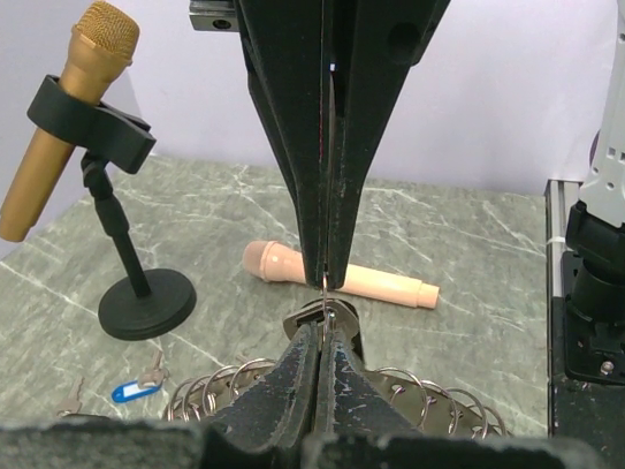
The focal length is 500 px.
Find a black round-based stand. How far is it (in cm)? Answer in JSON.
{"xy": [137, 317], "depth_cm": 55.5}
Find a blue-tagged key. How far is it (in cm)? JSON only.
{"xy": [128, 392], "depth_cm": 48.9}
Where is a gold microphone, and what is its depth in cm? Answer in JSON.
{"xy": [104, 31], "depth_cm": 40.3}
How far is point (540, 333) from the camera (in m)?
0.529
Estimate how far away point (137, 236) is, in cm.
70.4
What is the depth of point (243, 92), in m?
0.816
